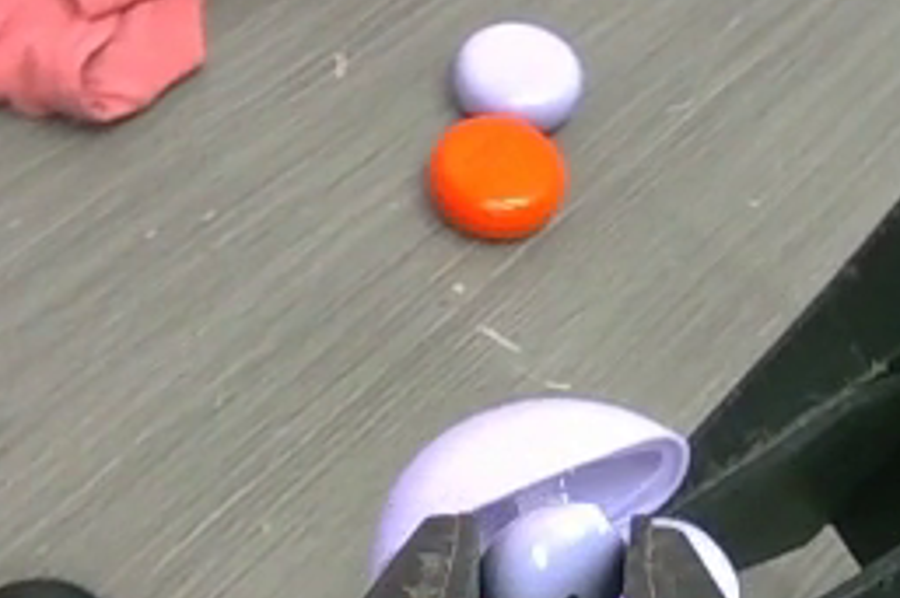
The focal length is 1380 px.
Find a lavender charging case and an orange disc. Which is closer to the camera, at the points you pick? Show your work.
Lavender charging case: pixel (537, 452), depth ~ 17.4 cm
Orange disc: pixel (499, 173), depth ~ 49.1 cm
Comparison: 17.4 < 49.1
Answer: lavender charging case
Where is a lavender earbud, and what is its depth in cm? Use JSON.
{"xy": [551, 568], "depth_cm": 14.0}
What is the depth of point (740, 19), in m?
0.585
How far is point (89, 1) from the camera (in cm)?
50.6
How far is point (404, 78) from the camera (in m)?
0.533
